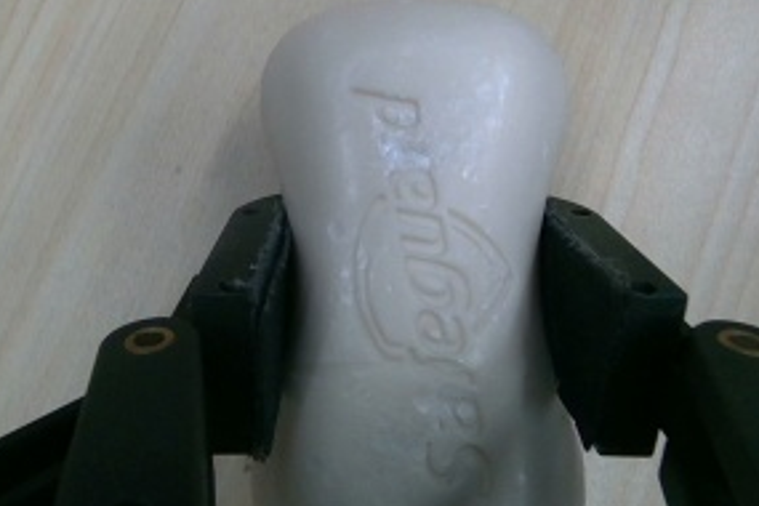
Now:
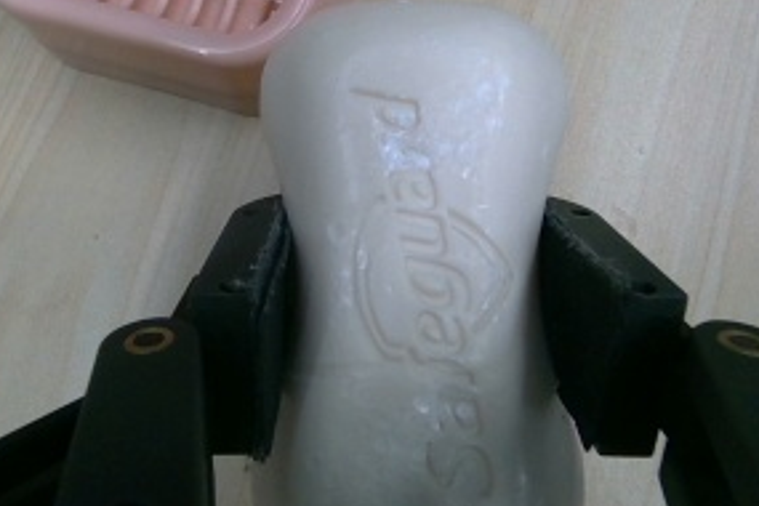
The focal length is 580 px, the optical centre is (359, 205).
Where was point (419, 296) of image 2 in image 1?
moved
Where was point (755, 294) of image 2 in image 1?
[719, 62]
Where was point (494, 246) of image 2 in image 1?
moved
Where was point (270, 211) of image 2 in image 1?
on the gripper
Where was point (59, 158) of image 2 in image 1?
out of view
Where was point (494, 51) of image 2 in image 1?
moved
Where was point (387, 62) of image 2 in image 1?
moved
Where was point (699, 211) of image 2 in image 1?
out of view
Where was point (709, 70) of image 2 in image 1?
out of view
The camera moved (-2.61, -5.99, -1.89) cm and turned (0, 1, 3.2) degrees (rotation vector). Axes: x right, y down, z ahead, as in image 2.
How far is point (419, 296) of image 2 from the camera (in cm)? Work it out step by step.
Same point in image 1: it moved, so can't triangulate
Depth by eye ≈ 7.1 cm
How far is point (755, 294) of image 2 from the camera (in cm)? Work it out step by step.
Same point in image 1: (719, 62)
Lens distortion: small
Corrected for the turn = (719, 62) rotated by (0, -1, -3.2) degrees = (697, 44)
Shift in y = 44 − 294 = -250 px
Pixels from centre = 44 − 205 = -161 px
Depth = (focal length × move down − pixels from centre × move ahead) / shift = (580 × (-5.99) − (-161) × (-1.89)) / (-250) = (-3474.2 − 304.29) / (-250) = -3778.49 / (-250) = 15.1 cm
